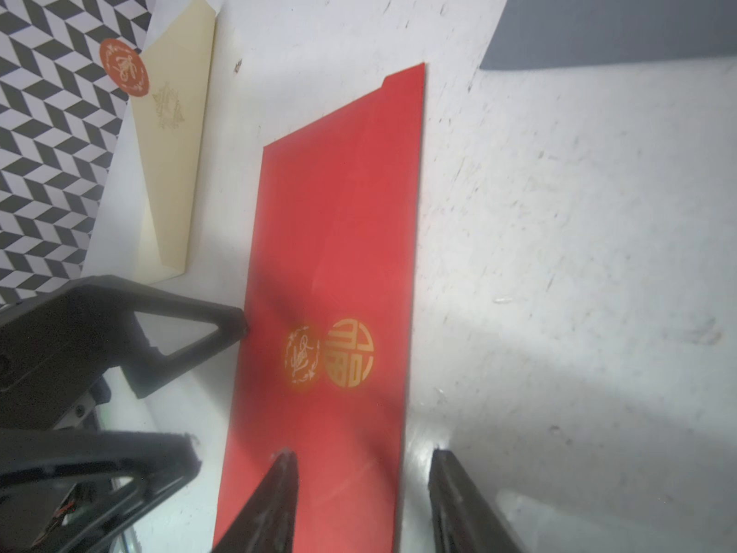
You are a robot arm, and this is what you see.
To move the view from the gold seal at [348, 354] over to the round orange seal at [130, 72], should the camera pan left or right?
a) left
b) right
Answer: a) left
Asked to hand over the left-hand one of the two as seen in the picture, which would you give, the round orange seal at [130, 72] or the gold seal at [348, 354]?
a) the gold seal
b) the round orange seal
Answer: b) the round orange seal
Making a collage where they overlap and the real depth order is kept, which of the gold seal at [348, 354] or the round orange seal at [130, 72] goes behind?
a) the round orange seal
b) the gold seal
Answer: a) the round orange seal
